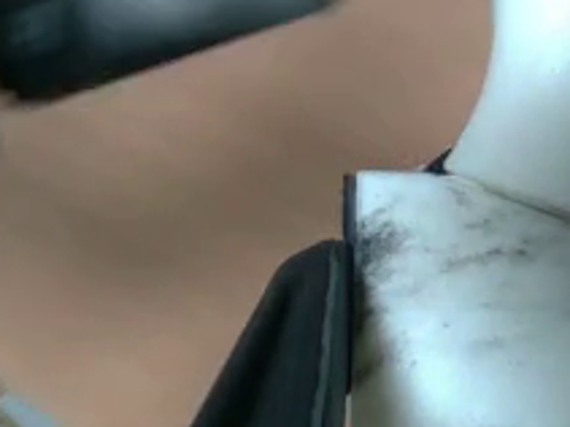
Operator: Is distance camera to the surface at (36, 222) smaller than 130 centimetres? Reply YES or NO.
Robot: YES
Operator: The surface at (228, 220) closer than the surface at (403, 339)? Reply YES or NO.
Robot: NO
Operator: Guess how far the surface at (557, 252) is from the lens. Give it in cm.
Robot: 12.9 centimetres
Operator: Can you tell me which is farther away, the surface at (320, 82) or the surface at (225, 225)?
Robot: the surface at (320, 82)
Operator: Check: the surface at (55, 252) nearer than 33 centimetres to camera? Reply YES or NO.
Robot: NO
